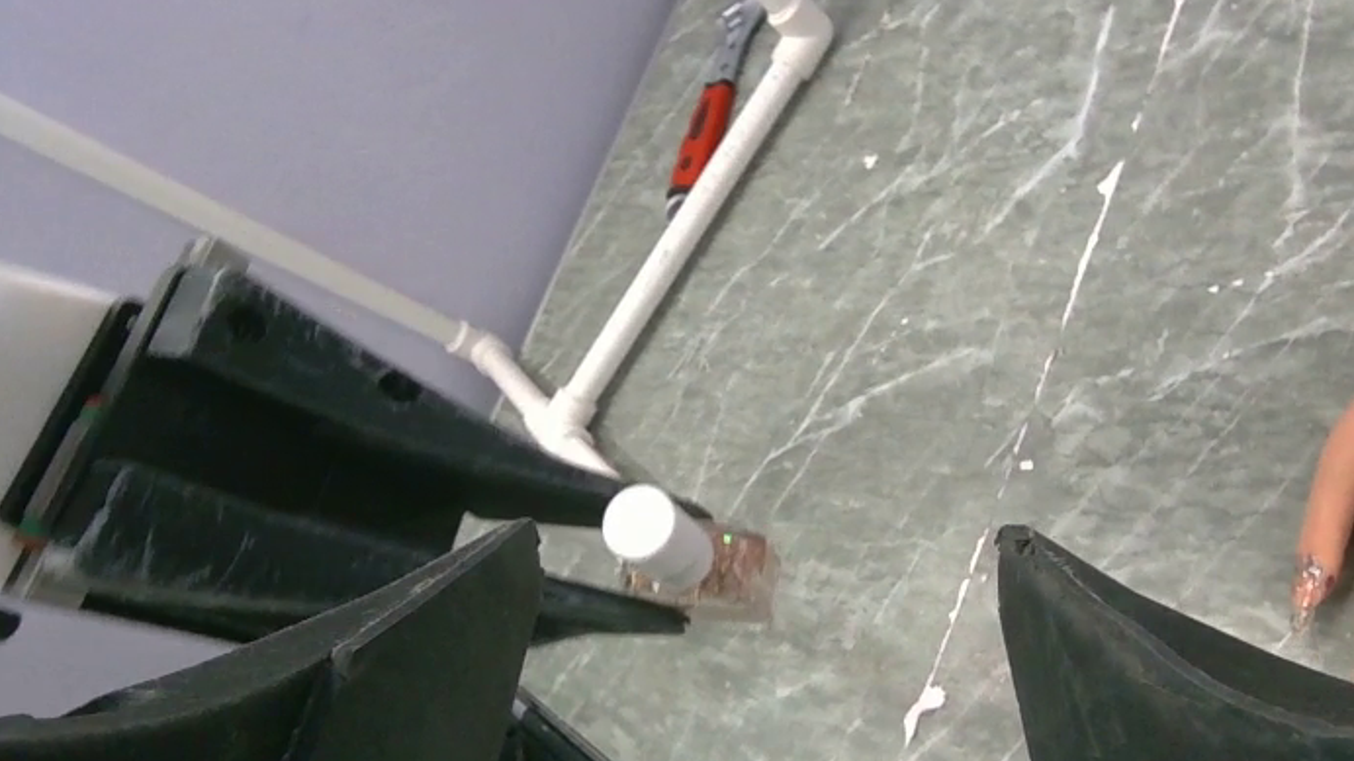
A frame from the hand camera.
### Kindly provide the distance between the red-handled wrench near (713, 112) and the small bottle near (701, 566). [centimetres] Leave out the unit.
58.6

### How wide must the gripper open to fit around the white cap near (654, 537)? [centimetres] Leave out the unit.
1.5

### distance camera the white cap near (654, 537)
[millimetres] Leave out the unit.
171

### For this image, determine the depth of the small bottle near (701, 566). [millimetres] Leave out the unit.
190

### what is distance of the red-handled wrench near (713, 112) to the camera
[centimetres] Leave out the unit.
69.6

